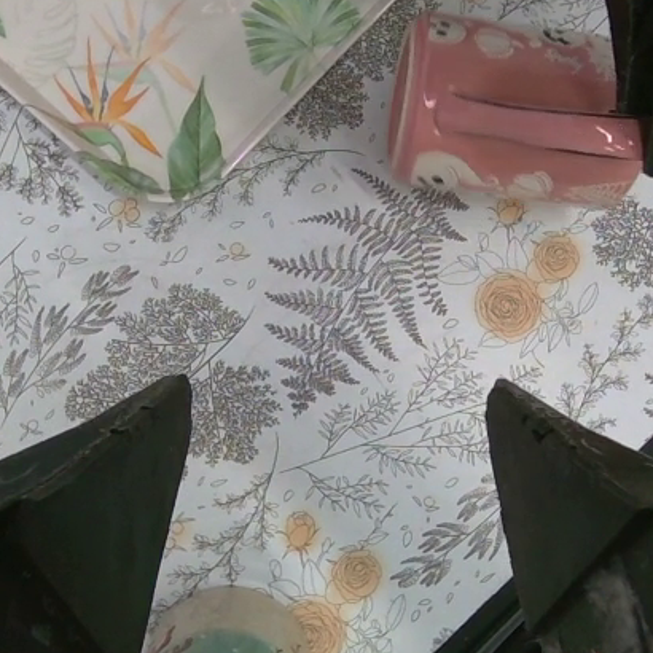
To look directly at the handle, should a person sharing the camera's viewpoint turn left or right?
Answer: Right
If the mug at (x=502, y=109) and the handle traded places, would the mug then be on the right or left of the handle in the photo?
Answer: Right
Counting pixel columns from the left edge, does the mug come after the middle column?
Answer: Yes
